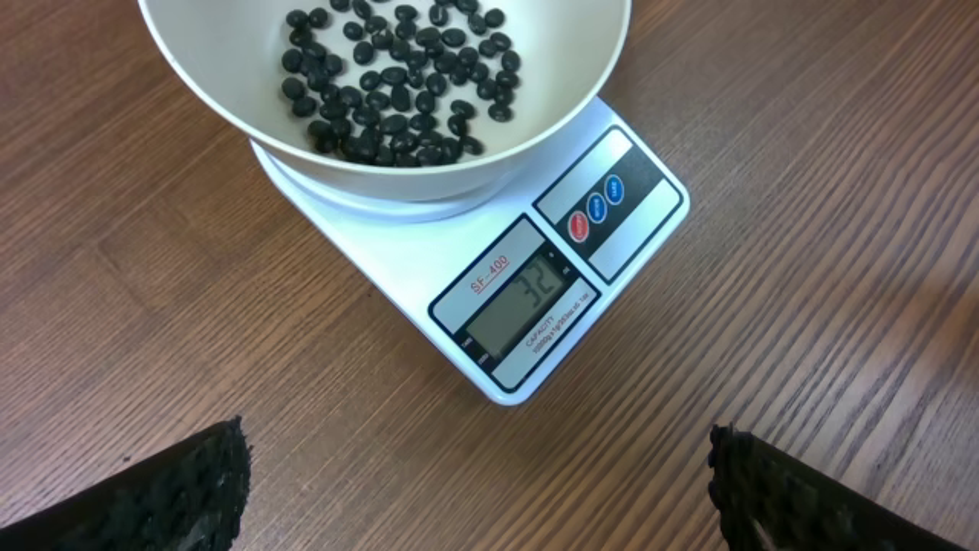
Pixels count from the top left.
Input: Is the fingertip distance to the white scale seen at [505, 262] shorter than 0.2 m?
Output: Yes.
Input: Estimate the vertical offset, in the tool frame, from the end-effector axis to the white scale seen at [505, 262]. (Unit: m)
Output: Down 0.025 m.
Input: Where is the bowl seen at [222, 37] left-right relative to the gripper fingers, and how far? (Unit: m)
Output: Left 0.104 m.
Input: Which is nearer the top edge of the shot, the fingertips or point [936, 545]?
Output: The fingertips.
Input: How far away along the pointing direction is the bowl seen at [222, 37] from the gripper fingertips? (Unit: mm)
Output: ~142 mm.
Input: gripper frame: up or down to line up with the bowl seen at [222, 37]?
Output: Up.
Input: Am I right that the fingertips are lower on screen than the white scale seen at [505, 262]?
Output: Yes.
